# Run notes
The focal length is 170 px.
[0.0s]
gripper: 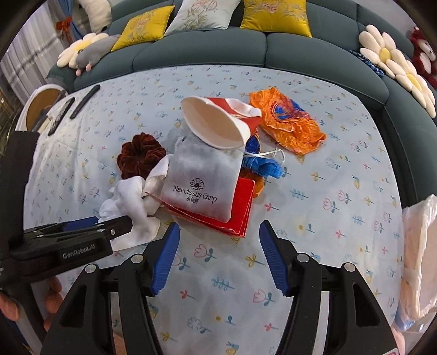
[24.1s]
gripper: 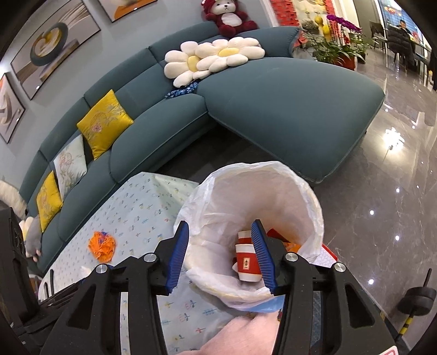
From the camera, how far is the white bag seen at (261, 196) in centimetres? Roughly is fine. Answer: 39
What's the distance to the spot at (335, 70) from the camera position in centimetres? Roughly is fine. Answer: 56
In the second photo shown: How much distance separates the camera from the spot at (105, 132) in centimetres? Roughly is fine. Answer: 99
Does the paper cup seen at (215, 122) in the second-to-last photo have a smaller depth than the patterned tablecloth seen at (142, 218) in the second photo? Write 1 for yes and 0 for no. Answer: 1
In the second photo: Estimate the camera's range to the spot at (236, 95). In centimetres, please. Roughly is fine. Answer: 69
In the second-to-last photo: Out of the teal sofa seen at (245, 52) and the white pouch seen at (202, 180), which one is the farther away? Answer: teal sofa
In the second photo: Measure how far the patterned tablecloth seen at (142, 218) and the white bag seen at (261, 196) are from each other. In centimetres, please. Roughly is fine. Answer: 31
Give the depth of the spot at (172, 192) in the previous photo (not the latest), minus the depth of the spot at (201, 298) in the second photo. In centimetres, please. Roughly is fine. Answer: -7
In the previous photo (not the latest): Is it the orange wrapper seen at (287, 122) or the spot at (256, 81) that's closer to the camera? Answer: orange wrapper seen at (287, 122)
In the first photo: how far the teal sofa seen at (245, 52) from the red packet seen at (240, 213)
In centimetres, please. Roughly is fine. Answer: 74
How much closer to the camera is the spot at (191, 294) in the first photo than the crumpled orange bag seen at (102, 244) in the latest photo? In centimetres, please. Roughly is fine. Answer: 23
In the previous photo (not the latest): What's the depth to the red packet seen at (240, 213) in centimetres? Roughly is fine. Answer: 15
